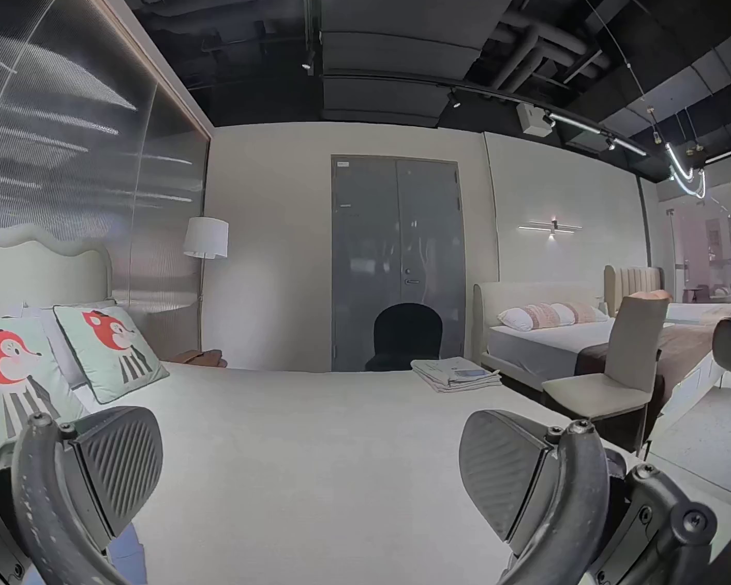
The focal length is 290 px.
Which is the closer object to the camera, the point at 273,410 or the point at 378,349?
the point at 273,410

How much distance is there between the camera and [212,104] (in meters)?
2.776

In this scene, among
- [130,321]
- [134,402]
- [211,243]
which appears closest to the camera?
[134,402]

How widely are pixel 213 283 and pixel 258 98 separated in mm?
2284

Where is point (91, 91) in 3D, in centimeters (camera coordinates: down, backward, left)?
(-113.8, -86.0, 148.3)

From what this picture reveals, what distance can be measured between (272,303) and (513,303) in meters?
2.552

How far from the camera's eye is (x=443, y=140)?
123.20 inches

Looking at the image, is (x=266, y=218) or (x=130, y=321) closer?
(x=130, y=321)

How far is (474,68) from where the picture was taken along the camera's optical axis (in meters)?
3.019

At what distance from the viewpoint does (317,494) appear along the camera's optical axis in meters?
0.488

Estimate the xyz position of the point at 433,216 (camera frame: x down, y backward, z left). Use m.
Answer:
(-0.817, -3.118, -0.764)

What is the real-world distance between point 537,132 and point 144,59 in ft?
14.816

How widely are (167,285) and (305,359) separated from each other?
5.016 ft

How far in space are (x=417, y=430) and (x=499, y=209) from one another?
3.136 meters

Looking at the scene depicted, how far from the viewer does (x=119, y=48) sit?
951 mm

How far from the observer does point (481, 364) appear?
9.792 ft

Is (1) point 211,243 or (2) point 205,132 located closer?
(1) point 211,243

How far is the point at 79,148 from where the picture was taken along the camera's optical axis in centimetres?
89.7

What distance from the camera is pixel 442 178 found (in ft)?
10.272

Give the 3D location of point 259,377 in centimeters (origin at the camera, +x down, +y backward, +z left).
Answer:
(38.7, -122.2, 46.0)

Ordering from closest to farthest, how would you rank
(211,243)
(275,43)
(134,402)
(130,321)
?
1. (134,402)
2. (130,321)
3. (211,243)
4. (275,43)

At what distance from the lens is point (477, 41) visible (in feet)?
5.487

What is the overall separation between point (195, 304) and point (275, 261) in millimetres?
923
